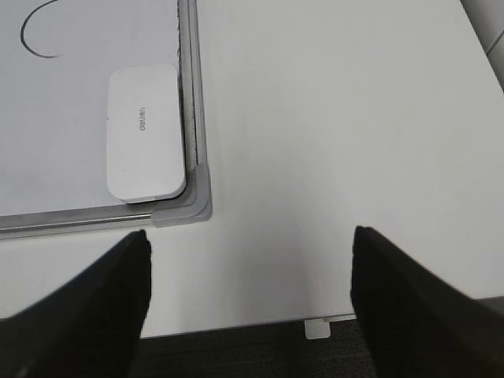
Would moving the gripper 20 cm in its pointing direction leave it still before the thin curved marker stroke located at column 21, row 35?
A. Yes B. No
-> A
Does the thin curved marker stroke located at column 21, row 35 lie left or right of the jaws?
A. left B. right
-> A
